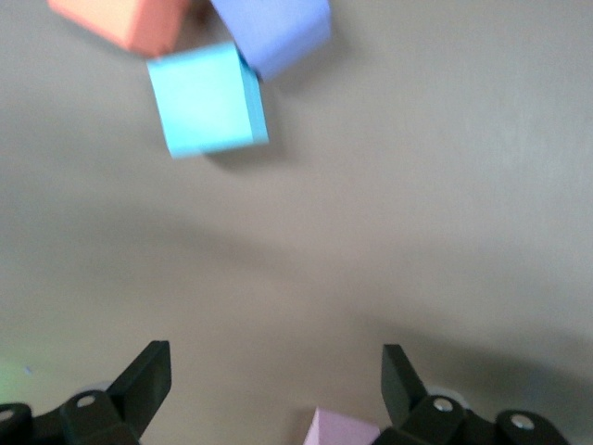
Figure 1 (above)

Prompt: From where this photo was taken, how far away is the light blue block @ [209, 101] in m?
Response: Depth: 0.24 metres.

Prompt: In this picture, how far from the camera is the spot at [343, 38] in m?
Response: I'd estimate 0.27 metres.

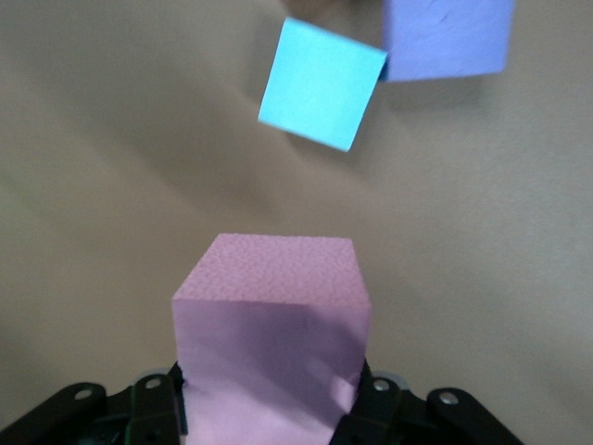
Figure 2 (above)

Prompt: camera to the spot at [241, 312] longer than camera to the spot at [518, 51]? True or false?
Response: False.

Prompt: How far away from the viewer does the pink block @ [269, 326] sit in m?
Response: It's roughly 0.11 metres from the lens.

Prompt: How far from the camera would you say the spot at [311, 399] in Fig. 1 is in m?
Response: The spot at [311, 399] in Fig. 1 sits about 0.35 metres away.

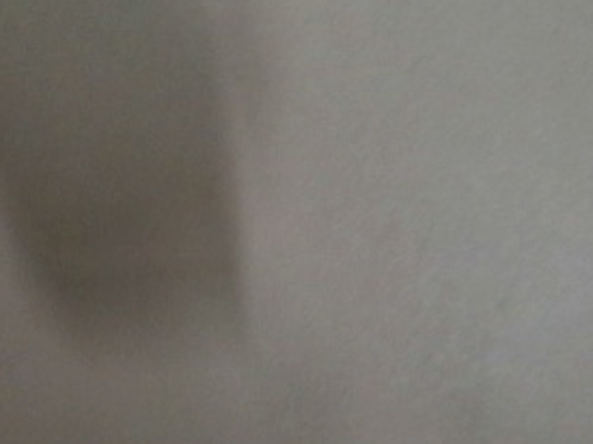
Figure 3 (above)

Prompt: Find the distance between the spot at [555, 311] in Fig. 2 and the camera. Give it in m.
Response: About 0.30 metres.

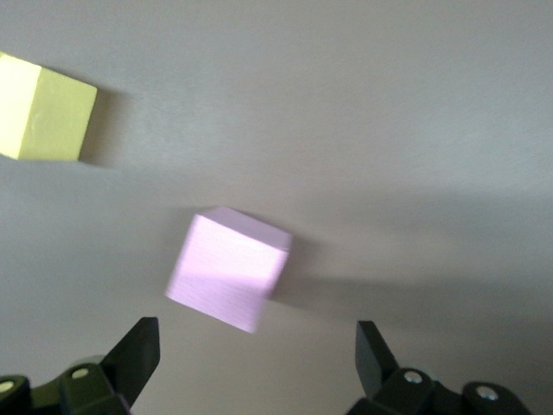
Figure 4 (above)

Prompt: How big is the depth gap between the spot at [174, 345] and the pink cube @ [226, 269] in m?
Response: My estimate is 0.08 metres.

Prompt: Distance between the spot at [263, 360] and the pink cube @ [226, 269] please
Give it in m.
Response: About 0.12 metres, straight-line.

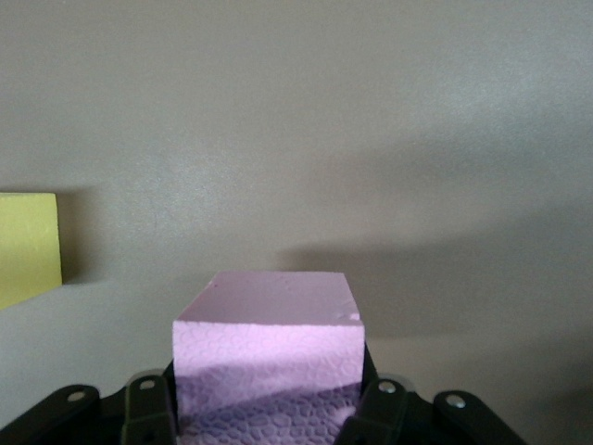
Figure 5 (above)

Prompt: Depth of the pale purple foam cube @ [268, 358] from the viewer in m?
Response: The pale purple foam cube @ [268, 358] sits about 0.12 metres away.

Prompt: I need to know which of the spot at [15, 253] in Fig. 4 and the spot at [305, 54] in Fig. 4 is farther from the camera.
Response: The spot at [15, 253] in Fig. 4 is the more distant one.

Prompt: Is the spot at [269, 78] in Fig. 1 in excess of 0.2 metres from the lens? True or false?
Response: True.

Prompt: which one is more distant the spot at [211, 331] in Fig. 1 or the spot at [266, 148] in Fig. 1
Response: The spot at [211, 331] in Fig. 1 is further away.

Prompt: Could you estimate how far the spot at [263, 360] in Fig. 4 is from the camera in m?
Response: 0.29 metres.

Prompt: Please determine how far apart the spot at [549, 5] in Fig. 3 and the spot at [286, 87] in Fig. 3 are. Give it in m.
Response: Roughly 0.09 metres in a straight line.

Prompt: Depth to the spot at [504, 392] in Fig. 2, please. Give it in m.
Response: I'd estimate 0.34 metres.

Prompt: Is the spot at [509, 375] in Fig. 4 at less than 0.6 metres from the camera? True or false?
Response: True.

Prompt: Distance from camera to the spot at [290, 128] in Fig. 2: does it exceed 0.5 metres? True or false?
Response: False.

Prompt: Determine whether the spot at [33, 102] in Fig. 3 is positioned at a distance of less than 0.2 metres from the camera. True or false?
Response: False.

